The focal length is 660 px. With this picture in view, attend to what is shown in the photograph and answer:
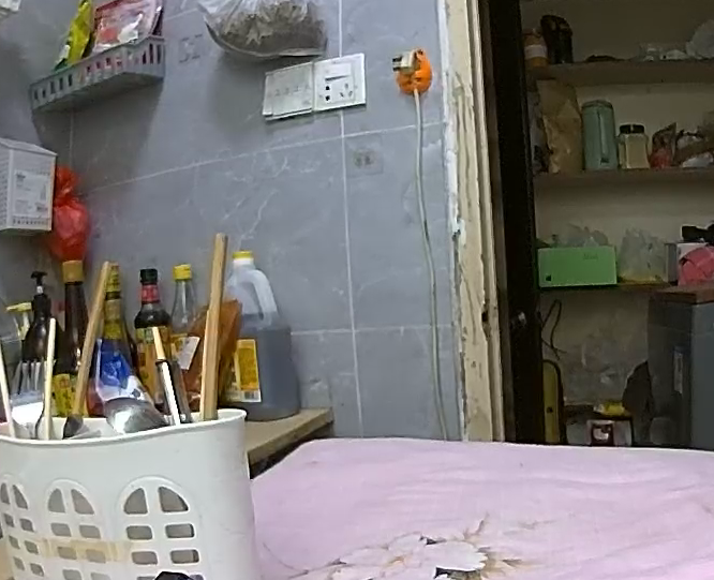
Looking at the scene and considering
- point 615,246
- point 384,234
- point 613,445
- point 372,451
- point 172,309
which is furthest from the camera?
point 615,246

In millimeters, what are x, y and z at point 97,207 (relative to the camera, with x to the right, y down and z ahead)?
(-493, -166, 1177)

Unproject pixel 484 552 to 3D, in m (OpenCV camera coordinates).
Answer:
(0.083, 0.177, 0.416)

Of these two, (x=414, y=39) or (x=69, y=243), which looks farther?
(x=69, y=243)

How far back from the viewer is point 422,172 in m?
0.96

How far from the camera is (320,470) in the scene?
62.9 centimetres

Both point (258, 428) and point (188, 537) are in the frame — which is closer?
point (188, 537)

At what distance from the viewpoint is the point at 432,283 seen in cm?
95.9

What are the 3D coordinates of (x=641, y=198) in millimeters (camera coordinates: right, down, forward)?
(939, -329, 2062)

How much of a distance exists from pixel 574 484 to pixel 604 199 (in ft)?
5.82

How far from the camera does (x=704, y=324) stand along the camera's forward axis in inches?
44.25

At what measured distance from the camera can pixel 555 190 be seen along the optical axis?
7.101 feet

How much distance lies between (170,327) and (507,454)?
66.1 cm

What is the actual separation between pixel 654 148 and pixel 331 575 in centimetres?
202.2

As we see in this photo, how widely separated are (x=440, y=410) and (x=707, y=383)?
56.6 centimetres

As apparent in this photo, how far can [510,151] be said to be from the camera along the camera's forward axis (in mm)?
1766

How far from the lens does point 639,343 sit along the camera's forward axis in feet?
6.67

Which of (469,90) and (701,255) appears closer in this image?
(469,90)

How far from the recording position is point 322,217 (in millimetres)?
1012

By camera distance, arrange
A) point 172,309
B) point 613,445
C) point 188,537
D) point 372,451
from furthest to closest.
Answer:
point 613,445 > point 172,309 > point 372,451 > point 188,537

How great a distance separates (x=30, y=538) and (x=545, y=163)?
6.654 feet

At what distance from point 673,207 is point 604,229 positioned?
254 millimetres

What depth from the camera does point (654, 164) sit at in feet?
6.58
